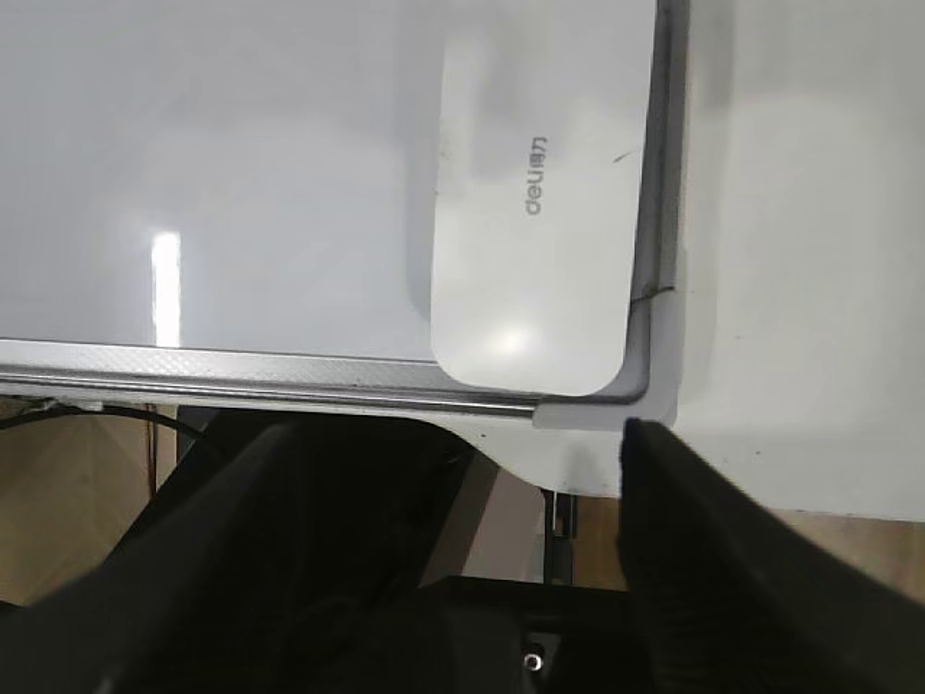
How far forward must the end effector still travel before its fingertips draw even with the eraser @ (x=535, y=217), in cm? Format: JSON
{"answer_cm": 10.6}

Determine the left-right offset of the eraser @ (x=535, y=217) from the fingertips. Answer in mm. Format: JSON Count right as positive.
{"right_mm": 25}

